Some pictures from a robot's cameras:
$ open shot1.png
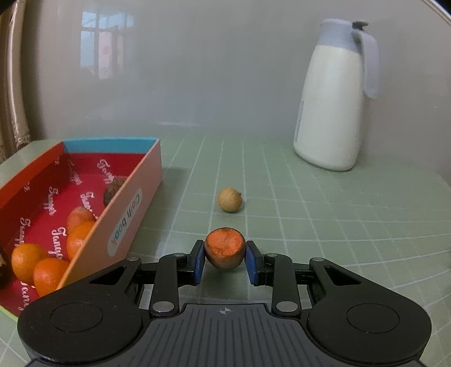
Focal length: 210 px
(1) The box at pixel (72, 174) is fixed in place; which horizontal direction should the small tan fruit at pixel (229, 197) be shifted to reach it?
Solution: Left.
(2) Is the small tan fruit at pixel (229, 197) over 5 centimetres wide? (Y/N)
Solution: N.
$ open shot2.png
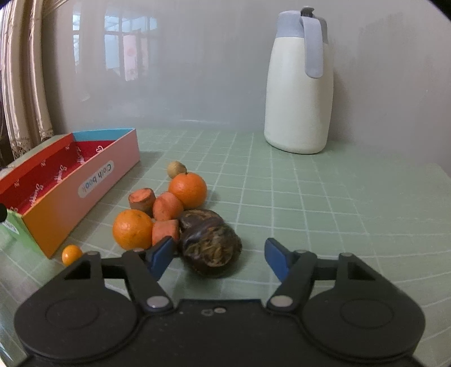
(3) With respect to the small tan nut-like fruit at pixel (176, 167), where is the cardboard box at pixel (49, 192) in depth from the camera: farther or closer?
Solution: Closer.
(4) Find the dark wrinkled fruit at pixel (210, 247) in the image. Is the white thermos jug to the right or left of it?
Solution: Right.
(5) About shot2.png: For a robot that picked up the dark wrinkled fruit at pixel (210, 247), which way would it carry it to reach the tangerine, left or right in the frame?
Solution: Left.
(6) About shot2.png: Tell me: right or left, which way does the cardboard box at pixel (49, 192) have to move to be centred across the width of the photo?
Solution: Right.
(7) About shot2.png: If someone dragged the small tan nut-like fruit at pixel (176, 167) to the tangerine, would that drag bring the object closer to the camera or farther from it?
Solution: Closer.
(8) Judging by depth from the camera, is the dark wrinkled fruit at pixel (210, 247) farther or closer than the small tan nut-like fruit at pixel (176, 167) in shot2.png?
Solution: Closer.
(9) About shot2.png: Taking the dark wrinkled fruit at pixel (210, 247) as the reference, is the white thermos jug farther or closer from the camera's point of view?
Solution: Farther.
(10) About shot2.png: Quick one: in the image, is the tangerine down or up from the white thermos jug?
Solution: Down.
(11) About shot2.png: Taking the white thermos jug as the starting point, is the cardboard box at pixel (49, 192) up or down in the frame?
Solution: Down.
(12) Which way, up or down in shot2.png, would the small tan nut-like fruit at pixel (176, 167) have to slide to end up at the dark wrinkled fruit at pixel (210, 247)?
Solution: Down.
